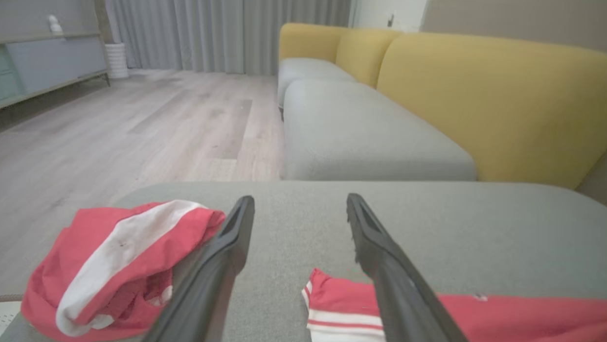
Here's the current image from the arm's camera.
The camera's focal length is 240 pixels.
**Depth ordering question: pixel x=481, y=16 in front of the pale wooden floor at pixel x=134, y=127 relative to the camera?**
Yes.

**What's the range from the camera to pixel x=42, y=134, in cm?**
137.2cm.

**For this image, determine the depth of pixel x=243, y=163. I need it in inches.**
50.5in.

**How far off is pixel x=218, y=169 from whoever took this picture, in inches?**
47.8in.

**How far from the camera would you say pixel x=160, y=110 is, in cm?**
189.4cm.

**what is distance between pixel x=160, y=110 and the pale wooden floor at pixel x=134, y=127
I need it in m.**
0.371m.

